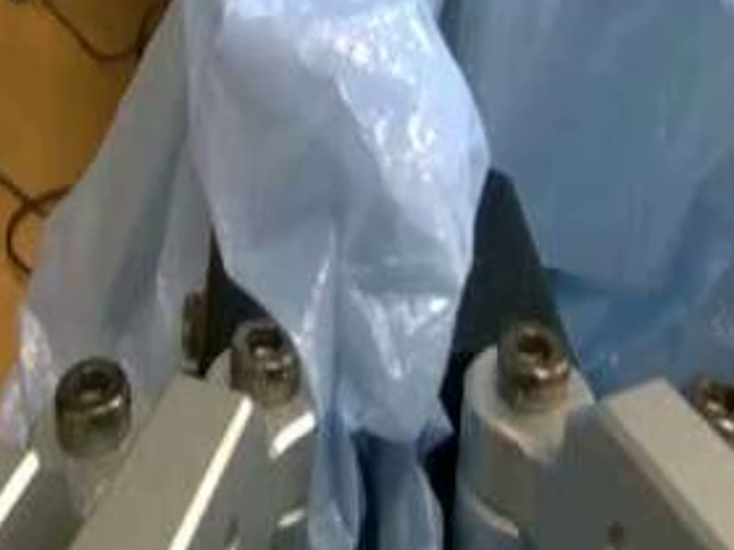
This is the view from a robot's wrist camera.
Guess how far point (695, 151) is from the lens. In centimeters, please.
Somewhere near 13.9 centimeters.

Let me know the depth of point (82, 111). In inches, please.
Approximately 45.1 inches.

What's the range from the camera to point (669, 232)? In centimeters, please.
It's about 14.9 centimeters away.

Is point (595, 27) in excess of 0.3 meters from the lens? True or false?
false

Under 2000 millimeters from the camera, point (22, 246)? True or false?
true

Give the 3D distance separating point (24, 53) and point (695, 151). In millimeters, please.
The distance is about 1156 millimeters.

